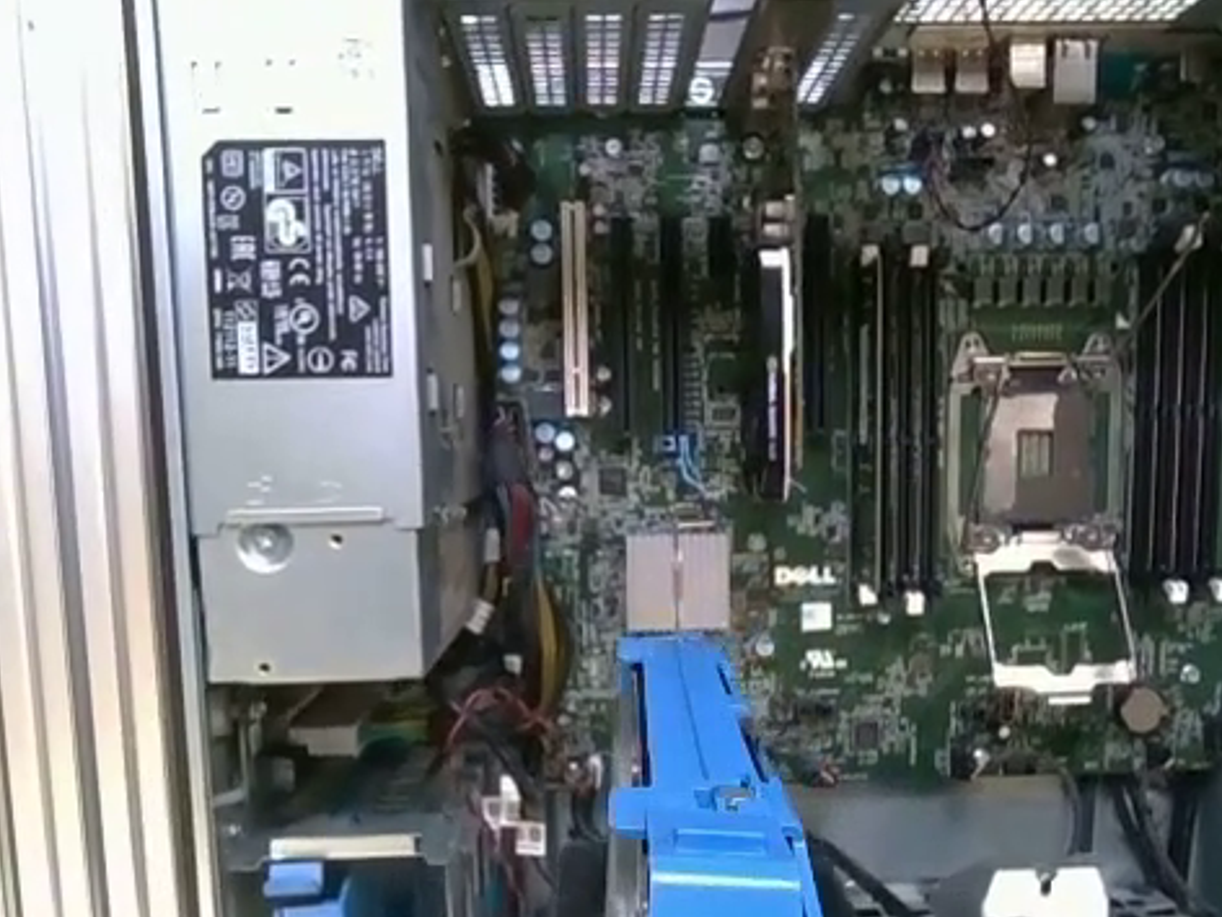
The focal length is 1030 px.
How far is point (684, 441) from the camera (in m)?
0.426
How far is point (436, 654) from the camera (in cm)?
31.6
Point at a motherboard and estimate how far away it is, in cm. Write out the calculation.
Location: (941, 511)
Opposite edges: (863, 98), (889, 777)
Size in the image = √((889 − 863)² + (777 − 98)²) = 679 px
Actual size ≈ 28.6 cm
Distance from the camera = focal length × actual size / size in the image = 1030 × 28.6 / 679 = 43.4 cm
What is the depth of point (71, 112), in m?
0.430
